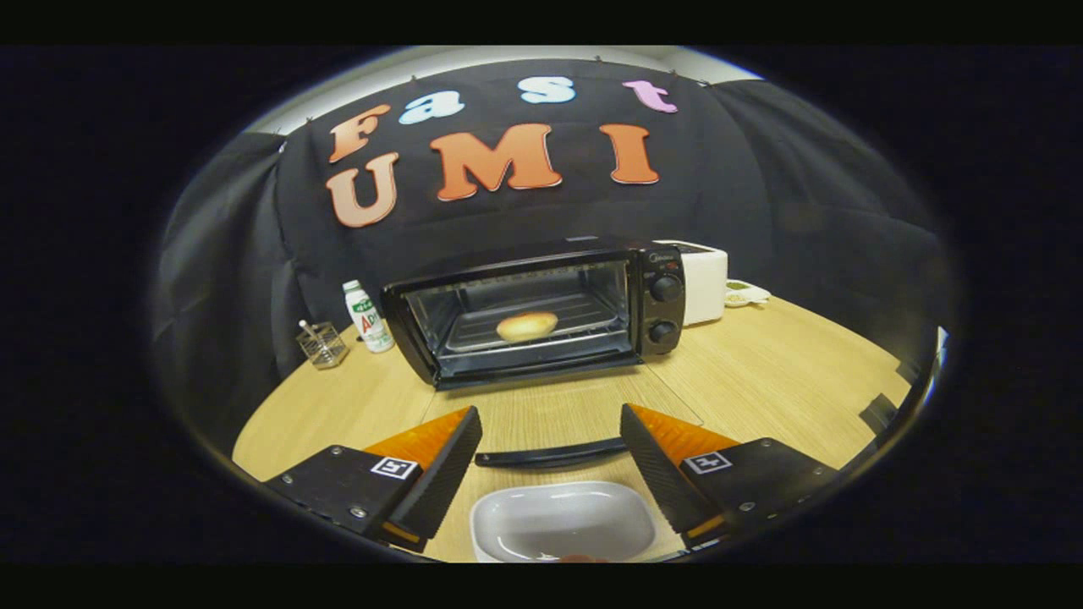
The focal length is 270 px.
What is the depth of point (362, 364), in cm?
44.2
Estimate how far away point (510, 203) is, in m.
0.72
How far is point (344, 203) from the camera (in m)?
0.64
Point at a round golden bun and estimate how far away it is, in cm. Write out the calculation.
Pixel: (531, 324)
Opposite edges: (497, 332), (556, 320)
Apparent size = sqrt((556 - 497)^2 + (332 - 320)^2) = 60 px
Real size ≈ 7.7 cm
Distance = focal length * real size / apparent size = 270 * 7.7 / 60 = 34.6 cm
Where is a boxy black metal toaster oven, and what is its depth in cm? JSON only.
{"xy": [588, 290], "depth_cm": 50.0}
